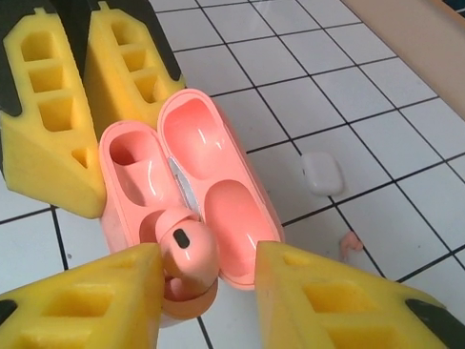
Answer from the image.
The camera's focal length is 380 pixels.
<question>If the small white case @ column 320, row 167 were pushed directly toward the centre of the photo, which way would it move in the image, right or left?
A. right
B. left</question>
<answer>B. left</answer>
<question>Does dragging the small white case @ column 320, row 167 rightward take it away from the middle of the image?
A. yes
B. no</question>
<answer>A. yes</answer>
